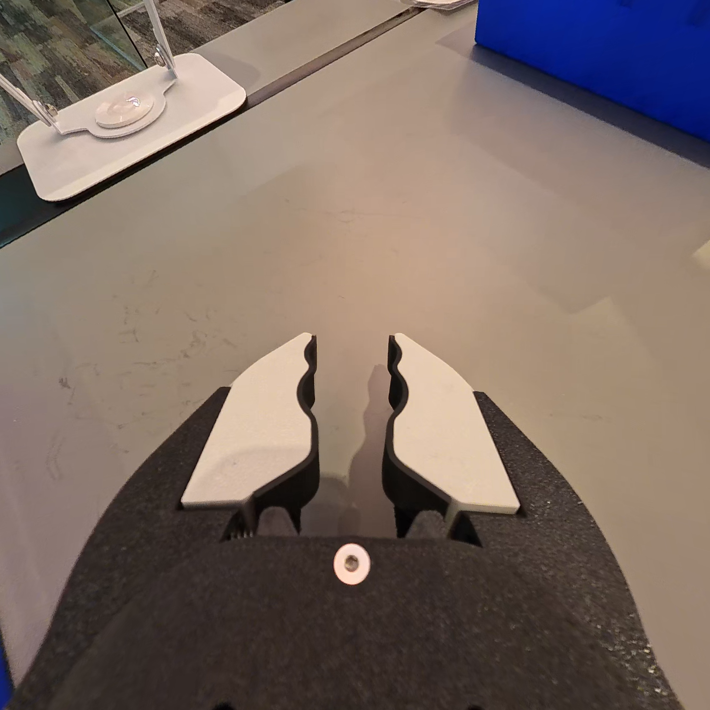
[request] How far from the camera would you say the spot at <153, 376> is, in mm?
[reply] 190 mm, roughly.
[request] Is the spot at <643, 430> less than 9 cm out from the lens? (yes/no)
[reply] No.
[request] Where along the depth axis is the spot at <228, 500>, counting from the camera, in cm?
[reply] Somewhere near 6.2 cm.
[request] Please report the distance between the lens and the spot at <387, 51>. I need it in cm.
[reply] About 32.3 cm.
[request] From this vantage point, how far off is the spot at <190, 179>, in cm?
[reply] Approximately 27.0 cm.
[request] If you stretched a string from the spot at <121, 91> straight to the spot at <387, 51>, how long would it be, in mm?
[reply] 302 mm or so.
